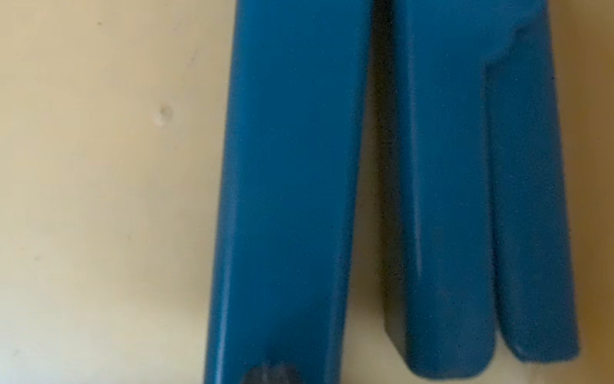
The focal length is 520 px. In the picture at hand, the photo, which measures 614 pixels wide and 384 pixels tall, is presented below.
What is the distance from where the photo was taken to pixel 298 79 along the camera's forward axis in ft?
0.305

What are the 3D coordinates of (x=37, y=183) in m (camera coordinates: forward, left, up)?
(0.123, 0.066, 0.002)

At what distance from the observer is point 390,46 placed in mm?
108

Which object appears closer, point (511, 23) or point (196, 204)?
point (511, 23)

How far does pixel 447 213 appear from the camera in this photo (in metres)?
0.104

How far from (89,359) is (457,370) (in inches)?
3.36

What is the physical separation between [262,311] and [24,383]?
0.239ft

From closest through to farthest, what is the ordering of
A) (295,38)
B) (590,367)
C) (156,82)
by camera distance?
(295,38) < (156,82) < (590,367)

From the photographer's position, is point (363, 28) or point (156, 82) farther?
point (156, 82)

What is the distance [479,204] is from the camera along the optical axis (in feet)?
0.345

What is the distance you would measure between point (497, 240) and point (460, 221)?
1.0 centimetres

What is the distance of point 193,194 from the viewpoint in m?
0.127

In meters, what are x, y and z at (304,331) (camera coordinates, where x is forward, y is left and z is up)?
(0.098, 0.001, -0.023)

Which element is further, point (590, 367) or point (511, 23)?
point (590, 367)

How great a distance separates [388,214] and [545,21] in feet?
0.165

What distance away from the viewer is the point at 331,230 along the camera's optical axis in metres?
0.097

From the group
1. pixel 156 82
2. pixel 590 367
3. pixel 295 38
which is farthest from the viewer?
pixel 590 367

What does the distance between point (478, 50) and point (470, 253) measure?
37 mm

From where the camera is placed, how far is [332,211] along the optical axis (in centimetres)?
9.6

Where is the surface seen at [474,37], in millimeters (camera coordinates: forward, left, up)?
(100, -33, 29)

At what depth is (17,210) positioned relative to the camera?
123mm

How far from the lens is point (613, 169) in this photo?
0.137 m
